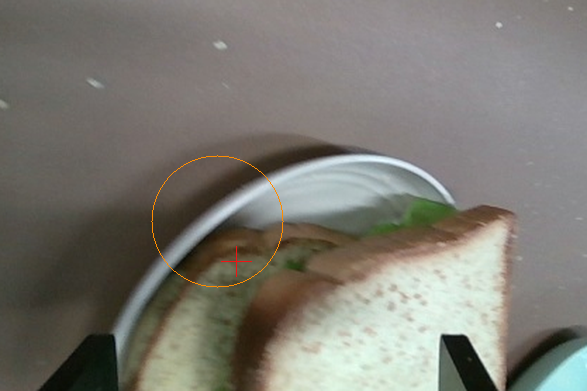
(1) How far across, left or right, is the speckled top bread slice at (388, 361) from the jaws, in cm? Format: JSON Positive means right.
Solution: {"right_cm": 3.9}
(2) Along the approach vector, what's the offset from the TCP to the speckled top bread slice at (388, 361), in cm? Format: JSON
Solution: {"estimate_cm": 4.4}
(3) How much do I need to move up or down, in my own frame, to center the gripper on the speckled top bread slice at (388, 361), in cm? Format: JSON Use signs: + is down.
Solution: {"down_cm": 2.8}
